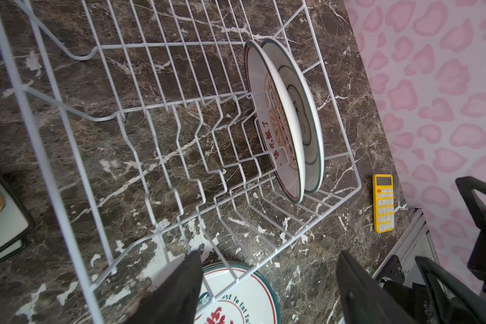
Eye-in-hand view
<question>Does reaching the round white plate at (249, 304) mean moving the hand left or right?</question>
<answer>left</answer>
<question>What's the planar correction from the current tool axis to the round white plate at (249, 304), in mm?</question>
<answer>26 left; 238 down</answer>
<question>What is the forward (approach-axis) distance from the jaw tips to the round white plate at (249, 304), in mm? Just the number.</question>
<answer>104</answer>
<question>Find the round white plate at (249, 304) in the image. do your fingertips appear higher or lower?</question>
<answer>higher</answer>
